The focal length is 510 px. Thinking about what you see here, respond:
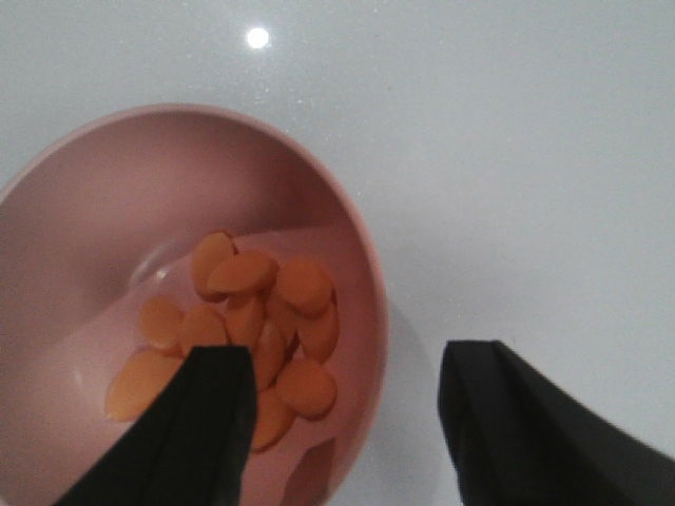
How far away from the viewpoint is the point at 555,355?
7.78 inches

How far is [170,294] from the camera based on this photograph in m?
0.206

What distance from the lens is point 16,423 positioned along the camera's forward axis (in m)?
0.172

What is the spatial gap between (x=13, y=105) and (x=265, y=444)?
0.621 ft

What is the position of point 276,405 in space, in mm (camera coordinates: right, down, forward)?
(-22, 56, 178)

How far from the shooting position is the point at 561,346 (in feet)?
0.649

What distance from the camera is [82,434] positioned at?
0.608ft

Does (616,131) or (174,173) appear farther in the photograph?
(616,131)

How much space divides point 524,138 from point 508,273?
0.056 meters

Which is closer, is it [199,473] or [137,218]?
[199,473]

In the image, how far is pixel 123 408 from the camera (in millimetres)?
192

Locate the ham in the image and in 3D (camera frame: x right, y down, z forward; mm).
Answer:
(248, 331), at (-33, 32, 184)

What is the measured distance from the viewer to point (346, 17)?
0.228 meters

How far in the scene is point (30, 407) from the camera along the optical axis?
0.179 m

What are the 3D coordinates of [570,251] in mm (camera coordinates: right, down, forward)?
(89, 4, 203)

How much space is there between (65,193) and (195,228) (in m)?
0.046

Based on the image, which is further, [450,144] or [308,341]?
[450,144]

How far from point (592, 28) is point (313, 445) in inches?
7.76
